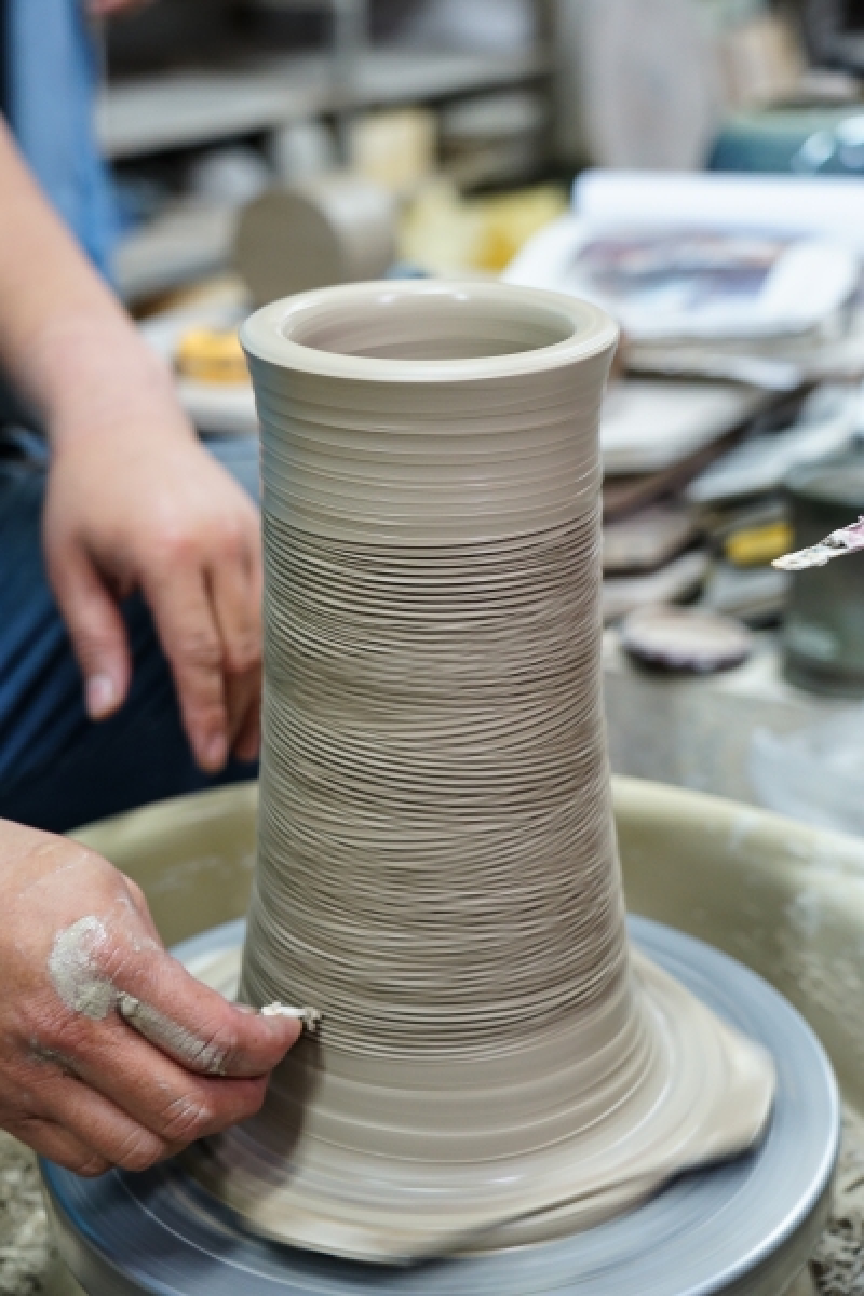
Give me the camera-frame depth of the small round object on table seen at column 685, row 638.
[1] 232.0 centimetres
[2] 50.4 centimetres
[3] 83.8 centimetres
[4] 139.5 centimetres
4
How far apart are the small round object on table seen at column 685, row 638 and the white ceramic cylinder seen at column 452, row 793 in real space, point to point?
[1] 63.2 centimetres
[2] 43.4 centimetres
1
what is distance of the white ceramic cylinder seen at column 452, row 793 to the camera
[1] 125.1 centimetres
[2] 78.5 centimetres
2
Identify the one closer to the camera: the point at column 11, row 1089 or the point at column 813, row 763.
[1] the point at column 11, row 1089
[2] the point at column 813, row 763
1
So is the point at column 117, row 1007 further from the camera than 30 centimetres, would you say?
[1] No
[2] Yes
2
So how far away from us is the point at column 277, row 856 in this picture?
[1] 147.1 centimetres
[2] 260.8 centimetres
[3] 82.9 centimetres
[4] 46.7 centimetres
3
